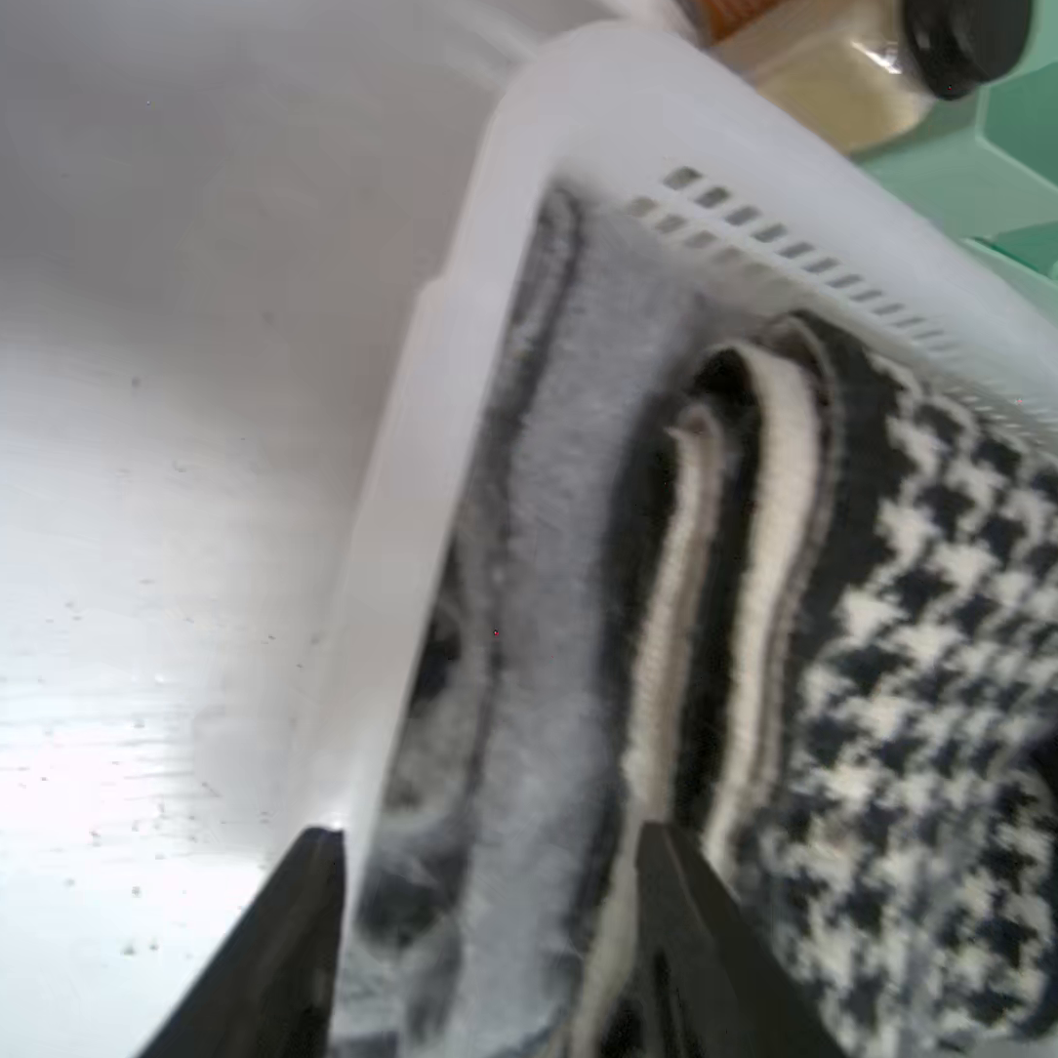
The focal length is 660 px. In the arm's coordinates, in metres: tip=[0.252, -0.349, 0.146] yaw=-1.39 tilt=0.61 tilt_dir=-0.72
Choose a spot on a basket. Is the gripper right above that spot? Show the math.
Basket: at (627, 119)
Going straight down, the gripper lands at: (298, 608)
Gap right in the picture ≈ 0.045 m
Gap up in the picture ≈ 0.112 m
Picture right, in the arm's axes = (cos(yaw), sin(yaw)) = (cos(-1.39), sin(-1.39)) = (0.180, -0.984)
Picture up, in the arm's axes = (-sin(yaw), cos(yaw)) = (0.984, 0.180)
Move = gap right × picture right + gap up × picture up = 0.045 × (0.180, -0.984) + 0.112 × (0.984, 0.180) = (0.118, -0.024) m
New position = tip + move = (0.252, -0.349) + (0.118, -0.024) = (0.370, -0.373) m
Length of the move = √(0.118² + (-0.024)²) = 0.120 m
Lined up (within 0.02 m)? 0.120 ≥ 0.02, so no
